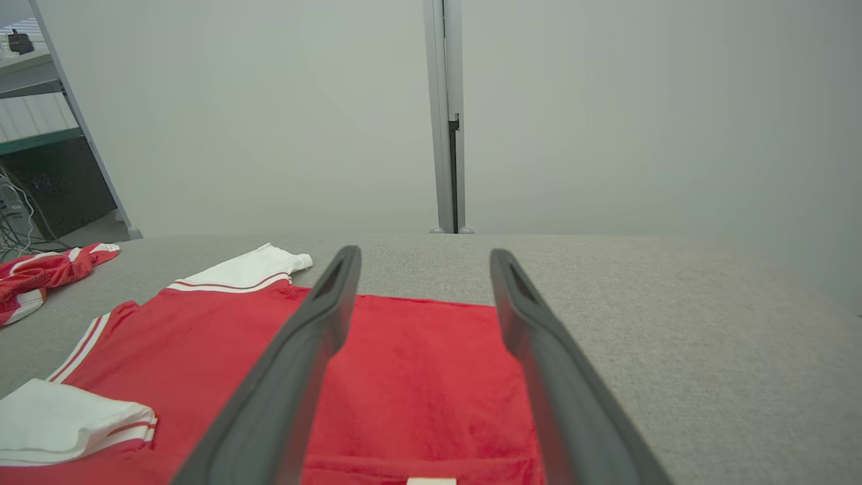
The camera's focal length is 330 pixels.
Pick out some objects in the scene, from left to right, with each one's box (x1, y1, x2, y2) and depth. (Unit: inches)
red and white cloth: [0, 245, 543, 485]; 9.1 in
small black object: [172, 246, 671, 485]; 2.1 in

